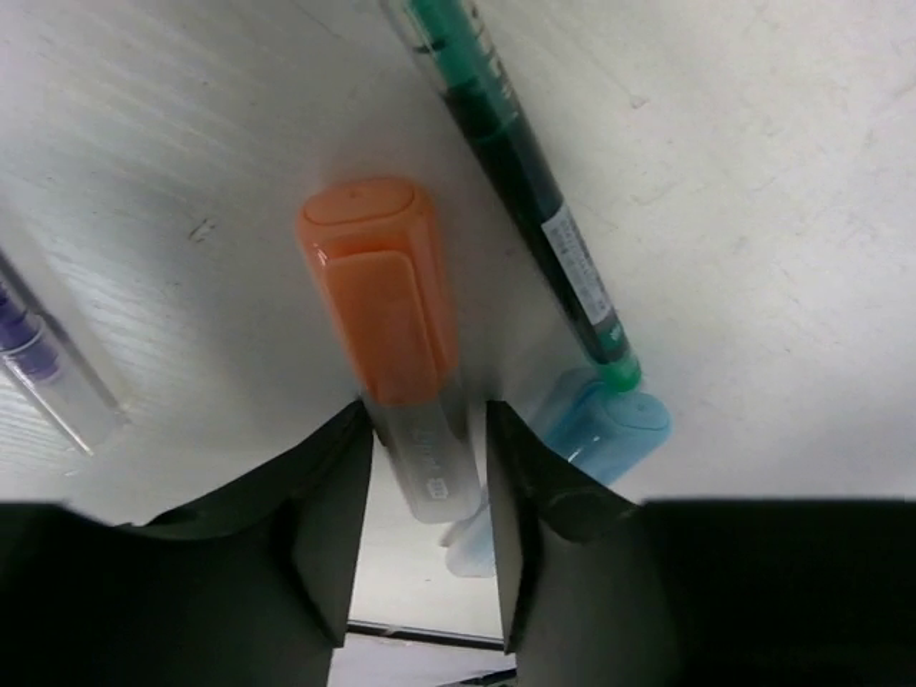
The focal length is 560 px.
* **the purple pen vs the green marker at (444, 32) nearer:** green marker
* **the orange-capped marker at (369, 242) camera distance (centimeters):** 9.2
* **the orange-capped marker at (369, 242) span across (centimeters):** 2.2
